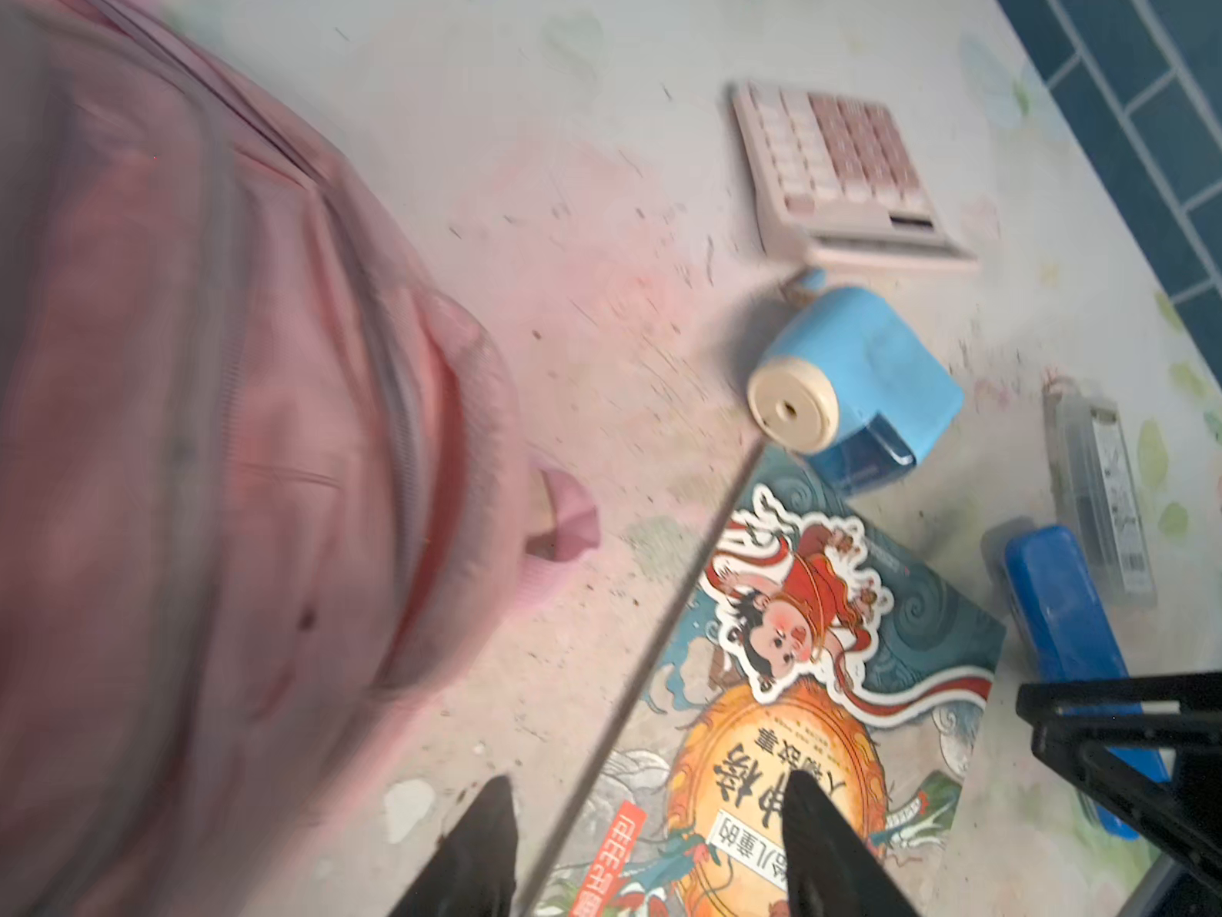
### Checking: how far is the blue pencil sharpener at column 852, row 395 from my camera right now, in cm? No need to be exact. Number only.
24

### What distance is the picture book from the camera at, in cm? No need to be exact. Number only.
26

### Tell me if the blue pencil sharpener at column 852, row 395 would slide into a 3 centimeters opening without touching the sides. (Y/N)
N

### Estimate the true distance between the picture book at column 826, row 661 and the calculator at column 842, row 196. Use cm. No need to be exact. Number only.
25

